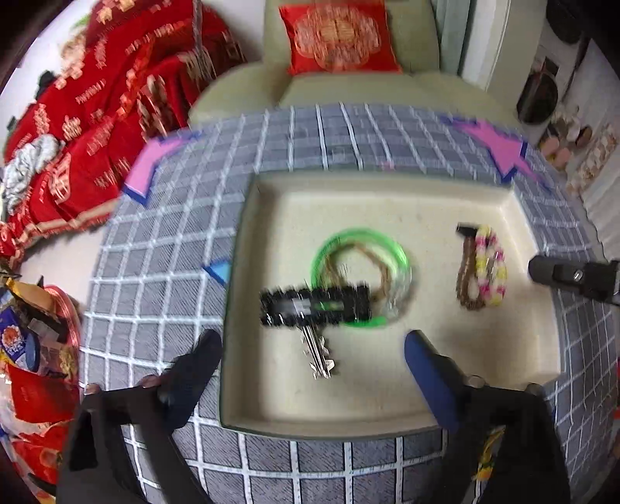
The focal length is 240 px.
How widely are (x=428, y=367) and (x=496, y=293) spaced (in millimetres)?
149

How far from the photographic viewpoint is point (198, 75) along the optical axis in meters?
0.548

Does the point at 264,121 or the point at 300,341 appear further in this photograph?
the point at 264,121

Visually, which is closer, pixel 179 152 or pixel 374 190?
pixel 374 190

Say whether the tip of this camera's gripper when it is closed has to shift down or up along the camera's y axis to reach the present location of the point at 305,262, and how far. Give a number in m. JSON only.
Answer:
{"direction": "up", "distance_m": 0.037}

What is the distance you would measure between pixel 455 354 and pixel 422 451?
8.4 cm

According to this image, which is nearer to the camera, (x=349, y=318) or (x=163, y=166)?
(x=349, y=318)

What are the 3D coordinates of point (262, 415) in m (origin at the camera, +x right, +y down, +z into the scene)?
(-0.037, 0.110, 0.148)

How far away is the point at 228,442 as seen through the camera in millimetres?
139

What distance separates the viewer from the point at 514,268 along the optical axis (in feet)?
0.615

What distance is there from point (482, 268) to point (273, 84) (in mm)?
720

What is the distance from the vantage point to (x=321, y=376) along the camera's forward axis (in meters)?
0.160

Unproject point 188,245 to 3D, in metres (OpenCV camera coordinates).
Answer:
(-0.125, -0.020, 0.217)

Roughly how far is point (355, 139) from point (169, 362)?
32.3 cm

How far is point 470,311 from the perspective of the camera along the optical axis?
17.2 centimetres

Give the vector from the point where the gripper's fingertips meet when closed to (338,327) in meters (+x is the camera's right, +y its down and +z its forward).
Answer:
(0.020, 0.012, 0.044)

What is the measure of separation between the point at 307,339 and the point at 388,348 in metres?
0.061

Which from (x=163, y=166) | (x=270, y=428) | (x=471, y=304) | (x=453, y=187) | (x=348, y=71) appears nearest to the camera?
(x=270, y=428)

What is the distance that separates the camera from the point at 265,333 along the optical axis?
6.89 inches

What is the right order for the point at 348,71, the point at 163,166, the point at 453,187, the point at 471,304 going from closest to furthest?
the point at 471,304, the point at 453,187, the point at 163,166, the point at 348,71

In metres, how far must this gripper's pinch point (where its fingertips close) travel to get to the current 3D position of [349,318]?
0.038

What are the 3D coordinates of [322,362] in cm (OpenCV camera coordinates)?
(0.7, 6.9, 16.1)

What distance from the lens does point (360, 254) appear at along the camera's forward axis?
200mm

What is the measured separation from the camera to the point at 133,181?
0.903 feet

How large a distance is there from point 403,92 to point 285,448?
81.4 centimetres

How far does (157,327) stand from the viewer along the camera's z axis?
0.182 metres

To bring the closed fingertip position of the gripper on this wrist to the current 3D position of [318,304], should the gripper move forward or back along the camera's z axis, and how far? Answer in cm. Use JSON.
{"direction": "forward", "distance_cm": 3.4}
